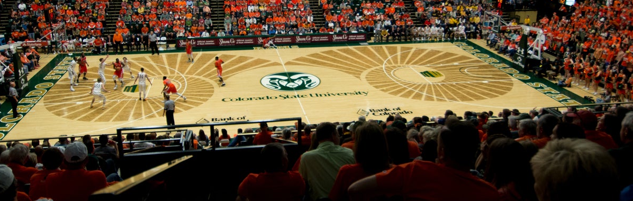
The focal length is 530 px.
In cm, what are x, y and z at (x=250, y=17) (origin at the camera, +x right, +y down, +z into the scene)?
(-378, -471, 2963)

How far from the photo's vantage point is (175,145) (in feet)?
24.4

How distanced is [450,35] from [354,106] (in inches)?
549

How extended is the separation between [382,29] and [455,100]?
10.9 m

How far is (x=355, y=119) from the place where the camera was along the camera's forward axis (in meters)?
16.8

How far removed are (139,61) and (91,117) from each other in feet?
24.9

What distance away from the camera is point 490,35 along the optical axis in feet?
91.9

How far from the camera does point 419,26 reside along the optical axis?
30.8m

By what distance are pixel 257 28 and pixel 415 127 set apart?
64.1 feet

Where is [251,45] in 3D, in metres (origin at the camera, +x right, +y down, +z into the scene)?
(-3.43, -2.90, 27.57)

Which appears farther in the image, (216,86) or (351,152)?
(216,86)

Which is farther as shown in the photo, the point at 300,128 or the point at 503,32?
the point at 503,32

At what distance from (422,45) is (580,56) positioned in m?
8.08

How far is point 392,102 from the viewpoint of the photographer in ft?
60.7

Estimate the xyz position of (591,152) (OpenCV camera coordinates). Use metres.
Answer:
(1.02, 0.19, 1.99)

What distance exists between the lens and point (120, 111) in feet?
57.7

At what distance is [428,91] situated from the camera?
19.9 meters

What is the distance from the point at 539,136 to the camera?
6.24 m

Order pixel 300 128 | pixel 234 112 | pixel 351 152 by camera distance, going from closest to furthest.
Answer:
pixel 351 152 < pixel 300 128 < pixel 234 112

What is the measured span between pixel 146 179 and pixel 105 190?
11.3 inches

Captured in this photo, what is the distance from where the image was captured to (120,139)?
21.5 feet

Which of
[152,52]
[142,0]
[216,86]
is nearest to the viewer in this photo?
[216,86]
